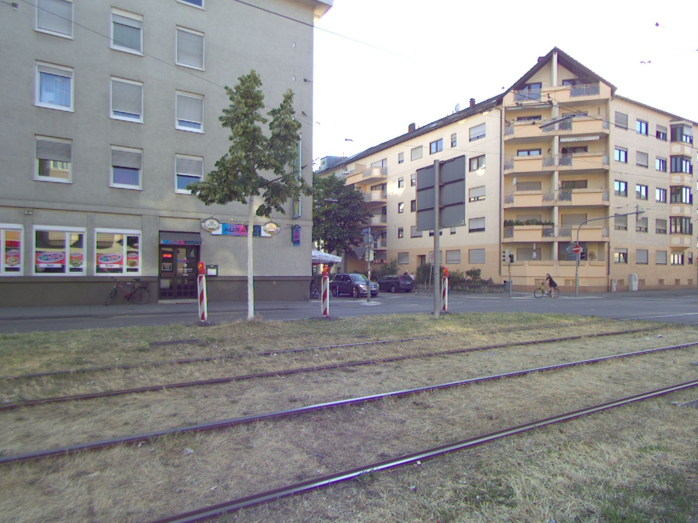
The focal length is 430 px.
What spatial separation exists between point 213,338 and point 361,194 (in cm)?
4178

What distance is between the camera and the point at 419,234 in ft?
153

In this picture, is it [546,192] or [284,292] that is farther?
[546,192]

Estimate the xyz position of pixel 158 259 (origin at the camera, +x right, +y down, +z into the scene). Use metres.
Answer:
(-9.82, -0.09, 22.44)

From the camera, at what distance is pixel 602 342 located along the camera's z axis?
8563 millimetres

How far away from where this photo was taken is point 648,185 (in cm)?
3956

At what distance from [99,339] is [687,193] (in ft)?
173

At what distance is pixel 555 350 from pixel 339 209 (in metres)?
39.9

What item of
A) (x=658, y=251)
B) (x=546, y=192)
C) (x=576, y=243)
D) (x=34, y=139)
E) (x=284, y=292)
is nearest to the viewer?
(x=34, y=139)

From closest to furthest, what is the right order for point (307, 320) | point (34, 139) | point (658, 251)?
1. point (307, 320)
2. point (34, 139)
3. point (658, 251)

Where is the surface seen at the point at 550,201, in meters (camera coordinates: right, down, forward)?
(16.33, -4.67, 35.24)

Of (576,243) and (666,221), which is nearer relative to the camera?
(576,243)

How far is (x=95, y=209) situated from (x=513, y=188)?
99.2ft

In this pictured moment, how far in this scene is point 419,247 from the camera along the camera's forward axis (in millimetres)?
46784

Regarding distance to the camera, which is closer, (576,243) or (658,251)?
(576,243)

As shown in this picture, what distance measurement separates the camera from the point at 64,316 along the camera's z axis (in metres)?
13.3

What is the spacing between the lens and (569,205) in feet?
121

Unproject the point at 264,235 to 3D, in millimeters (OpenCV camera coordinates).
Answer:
(-4100, -1197, 21074)

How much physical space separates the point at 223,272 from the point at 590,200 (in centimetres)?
2927

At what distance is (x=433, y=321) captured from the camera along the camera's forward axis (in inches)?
423

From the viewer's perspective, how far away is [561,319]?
11.9 m

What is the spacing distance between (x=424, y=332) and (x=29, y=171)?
16095mm

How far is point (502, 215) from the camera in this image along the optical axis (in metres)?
38.1
